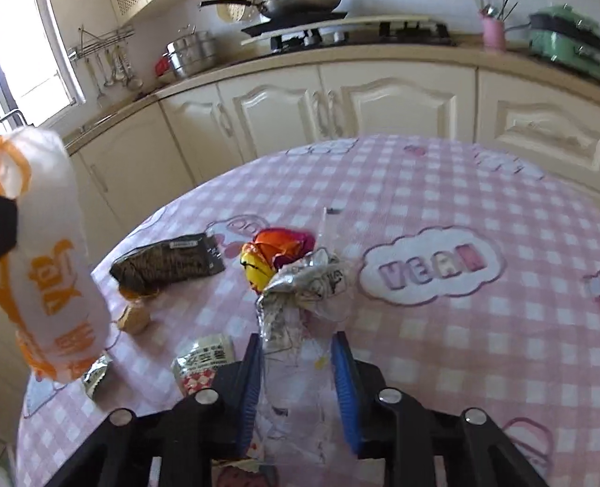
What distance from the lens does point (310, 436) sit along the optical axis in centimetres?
10.3

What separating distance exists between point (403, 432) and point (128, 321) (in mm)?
177

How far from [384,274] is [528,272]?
0.098 m

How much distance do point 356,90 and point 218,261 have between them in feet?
2.165

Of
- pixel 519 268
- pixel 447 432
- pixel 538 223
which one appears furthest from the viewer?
pixel 538 223

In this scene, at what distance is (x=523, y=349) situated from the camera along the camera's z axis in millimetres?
108

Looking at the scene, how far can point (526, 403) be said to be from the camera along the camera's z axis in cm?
8.8

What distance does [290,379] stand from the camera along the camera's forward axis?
0.362ft

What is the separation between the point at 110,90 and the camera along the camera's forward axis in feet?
4.176

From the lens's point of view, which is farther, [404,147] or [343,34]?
[343,34]

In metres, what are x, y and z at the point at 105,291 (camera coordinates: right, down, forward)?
(-0.172, 0.038, 0.211)

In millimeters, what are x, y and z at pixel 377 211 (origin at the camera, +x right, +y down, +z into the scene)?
(58, -24, 210)

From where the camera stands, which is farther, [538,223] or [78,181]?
[78,181]

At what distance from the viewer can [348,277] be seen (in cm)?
12.5

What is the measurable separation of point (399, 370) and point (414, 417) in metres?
0.063

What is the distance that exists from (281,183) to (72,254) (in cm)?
21.2

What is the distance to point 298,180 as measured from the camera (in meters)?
0.267

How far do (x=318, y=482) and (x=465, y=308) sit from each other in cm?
11.5

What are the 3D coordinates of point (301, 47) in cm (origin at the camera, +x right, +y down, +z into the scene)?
(0.6, -60.6, 74.2)

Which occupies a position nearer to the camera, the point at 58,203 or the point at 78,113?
the point at 58,203

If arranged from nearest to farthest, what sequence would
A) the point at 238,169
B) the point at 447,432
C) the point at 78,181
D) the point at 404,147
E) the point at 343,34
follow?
the point at 447,432
the point at 404,147
the point at 238,169
the point at 343,34
the point at 78,181

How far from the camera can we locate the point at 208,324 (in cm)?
16.5

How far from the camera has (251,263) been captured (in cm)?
15.3
